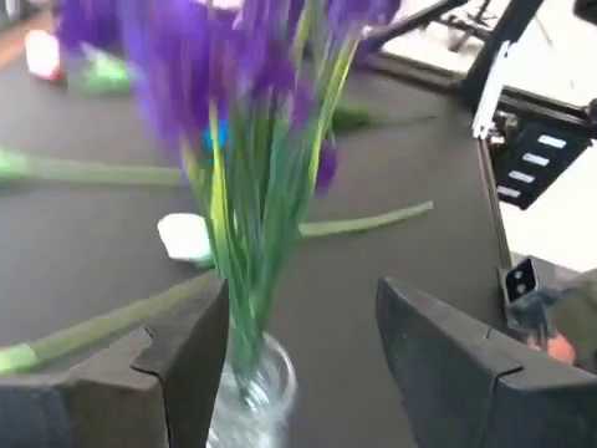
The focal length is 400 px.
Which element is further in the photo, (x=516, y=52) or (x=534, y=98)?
(x=534, y=98)

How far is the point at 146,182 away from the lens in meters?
0.442

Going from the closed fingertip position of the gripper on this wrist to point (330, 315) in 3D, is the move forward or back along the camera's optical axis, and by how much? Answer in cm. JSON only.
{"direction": "forward", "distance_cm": 28.1}

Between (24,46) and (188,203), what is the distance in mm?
372

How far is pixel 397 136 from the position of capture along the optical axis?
61.8 cm

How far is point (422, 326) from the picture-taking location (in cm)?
8.2

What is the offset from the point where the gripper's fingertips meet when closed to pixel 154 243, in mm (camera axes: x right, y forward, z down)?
(-147, 284, -1)

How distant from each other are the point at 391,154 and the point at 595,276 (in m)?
0.277

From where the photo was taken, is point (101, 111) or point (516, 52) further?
point (516, 52)

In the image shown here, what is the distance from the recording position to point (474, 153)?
2.093 feet

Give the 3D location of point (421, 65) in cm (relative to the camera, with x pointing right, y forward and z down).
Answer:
(22.5, 76.2, -29.4)

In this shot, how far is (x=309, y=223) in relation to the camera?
1.507ft

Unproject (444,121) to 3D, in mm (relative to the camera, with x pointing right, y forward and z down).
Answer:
(238, 678, -168)

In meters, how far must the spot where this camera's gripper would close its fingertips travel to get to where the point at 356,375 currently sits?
0.278

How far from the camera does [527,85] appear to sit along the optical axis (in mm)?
800

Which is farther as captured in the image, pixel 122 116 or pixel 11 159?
pixel 122 116

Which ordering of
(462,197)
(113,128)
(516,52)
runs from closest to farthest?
(113,128)
(462,197)
(516,52)

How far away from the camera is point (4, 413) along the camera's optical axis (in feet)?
0.108

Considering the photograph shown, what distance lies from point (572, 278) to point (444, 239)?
0.132m

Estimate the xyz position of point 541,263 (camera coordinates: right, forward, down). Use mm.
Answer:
(254, 438, 41)

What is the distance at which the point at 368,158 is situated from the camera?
1.853 ft

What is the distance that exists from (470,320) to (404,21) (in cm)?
71.1

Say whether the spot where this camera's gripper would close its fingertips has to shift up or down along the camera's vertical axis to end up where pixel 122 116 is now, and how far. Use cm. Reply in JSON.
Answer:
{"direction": "up", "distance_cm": 15.8}

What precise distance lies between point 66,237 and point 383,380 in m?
0.325

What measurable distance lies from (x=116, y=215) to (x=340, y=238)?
0.792ft

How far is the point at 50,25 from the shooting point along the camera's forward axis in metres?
0.595

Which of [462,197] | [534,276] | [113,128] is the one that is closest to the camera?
[534,276]
